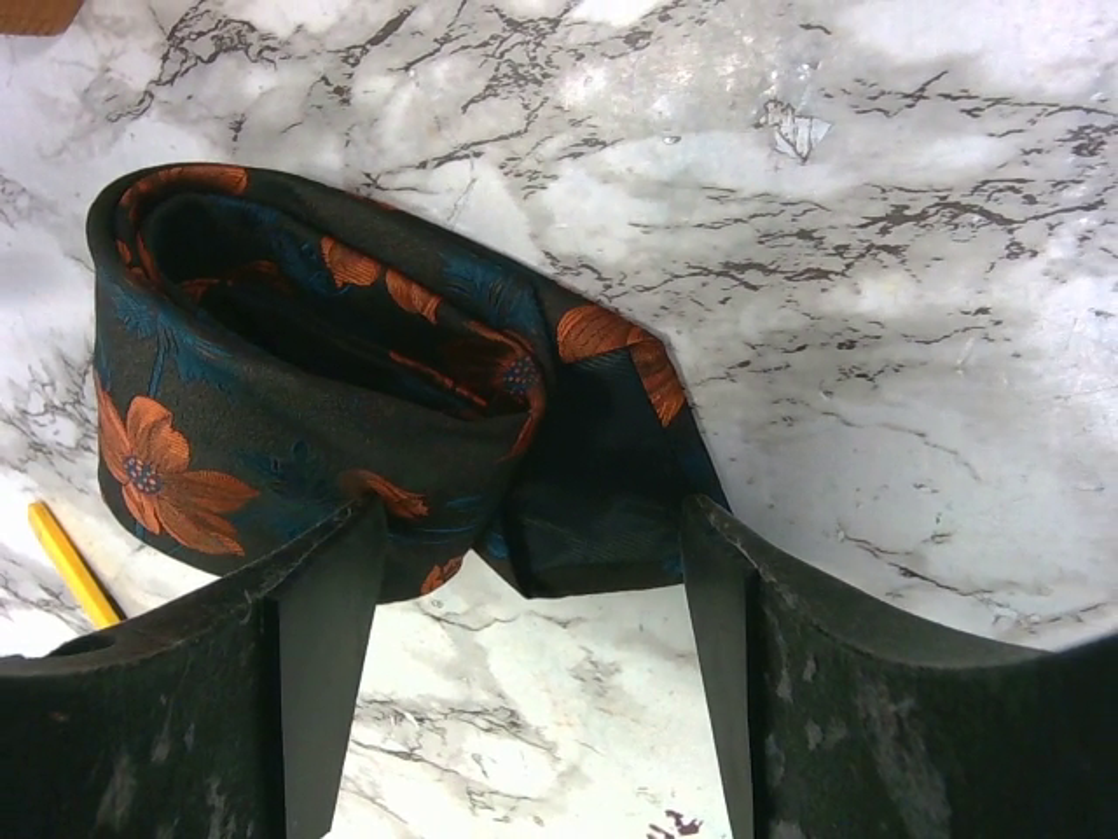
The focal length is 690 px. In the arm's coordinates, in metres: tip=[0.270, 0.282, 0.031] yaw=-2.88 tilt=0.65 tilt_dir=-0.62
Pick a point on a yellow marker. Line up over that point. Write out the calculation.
Yellow marker: pixel (53, 537)
Where the gripper would land: (561, 491)
Gap right in the picture ≈ -0.241 m
Gap up in the picture ≈ -0.073 m
Picture right, in the arm's axes = (cos(yaw), sin(yaw)) = (cos(-2.88), sin(-2.88)) = (-0.966, -0.259)
Picture up, in the arm's axes = (-sin(yaw), cos(yaw)) = (0.259, -0.966)
Move = gap right * picture right + gap up * picture up = -0.241 * (-0.966, -0.259) + (-0.073) * (0.259, -0.966) = (0.214, 0.133) m
Target = tip + move = (0.270, 0.282) + (0.214, 0.133) = (0.484, 0.415) m
Length of the move = sqrt(0.214^2 + 0.133^2) = 0.252 m
Already lined up (within 0.02 m)? 0.252 >= 0.02, so no
